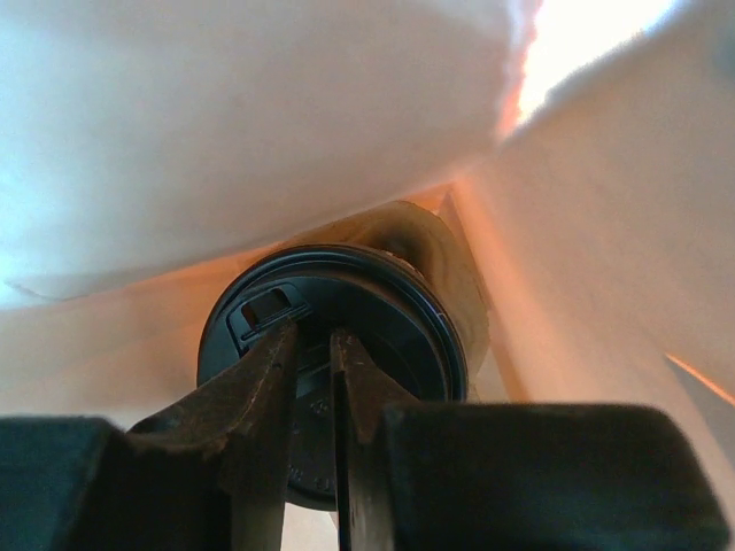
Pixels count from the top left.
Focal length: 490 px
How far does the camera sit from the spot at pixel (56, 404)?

8.5 inches.

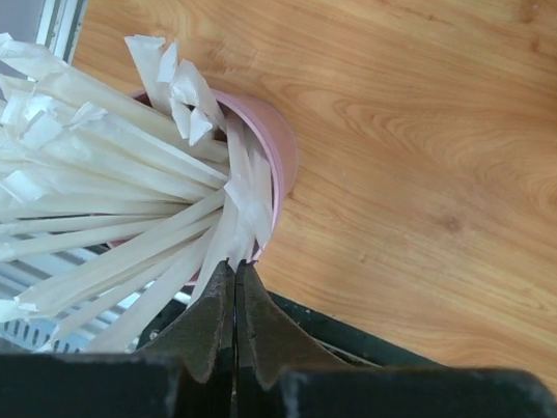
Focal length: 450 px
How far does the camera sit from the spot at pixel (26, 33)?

15.9 inches.

